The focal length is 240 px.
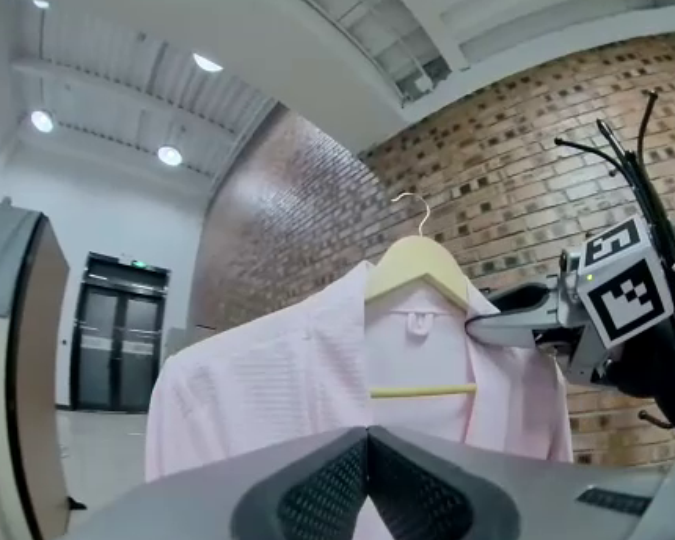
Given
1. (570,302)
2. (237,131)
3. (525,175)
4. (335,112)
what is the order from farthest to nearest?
(237,131), (335,112), (525,175), (570,302)

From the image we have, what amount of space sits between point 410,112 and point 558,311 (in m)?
1.586

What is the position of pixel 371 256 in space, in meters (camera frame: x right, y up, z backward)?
(0.181, 0.074, -1.273)

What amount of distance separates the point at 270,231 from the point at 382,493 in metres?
2.571

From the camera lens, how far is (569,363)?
15.1 cm

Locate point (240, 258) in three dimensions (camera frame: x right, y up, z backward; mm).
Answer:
(-1303, 176, -3156)

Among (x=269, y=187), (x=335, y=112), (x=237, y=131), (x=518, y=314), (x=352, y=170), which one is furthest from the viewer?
(x=237, y=131)

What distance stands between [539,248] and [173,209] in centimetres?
699.4

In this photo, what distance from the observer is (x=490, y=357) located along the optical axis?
0.208 metres

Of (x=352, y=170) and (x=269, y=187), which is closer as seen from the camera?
(x=352, y=170)

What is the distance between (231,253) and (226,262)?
21.5 centimetres

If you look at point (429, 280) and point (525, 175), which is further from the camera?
point (525, 175)

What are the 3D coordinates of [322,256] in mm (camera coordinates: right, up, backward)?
(-102, 93, -1633)

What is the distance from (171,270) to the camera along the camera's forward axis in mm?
5223

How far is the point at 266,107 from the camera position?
424.9cm

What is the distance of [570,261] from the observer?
6.08 inches

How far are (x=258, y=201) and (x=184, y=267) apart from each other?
359.7 centimetres

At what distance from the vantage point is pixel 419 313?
8.72 inches

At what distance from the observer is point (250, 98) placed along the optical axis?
161.35 inches

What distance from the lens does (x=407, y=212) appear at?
1153 mm

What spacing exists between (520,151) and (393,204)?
26.01 inches

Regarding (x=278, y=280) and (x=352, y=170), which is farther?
(x=278, y=280)

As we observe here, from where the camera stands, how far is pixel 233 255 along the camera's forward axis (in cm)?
353.8
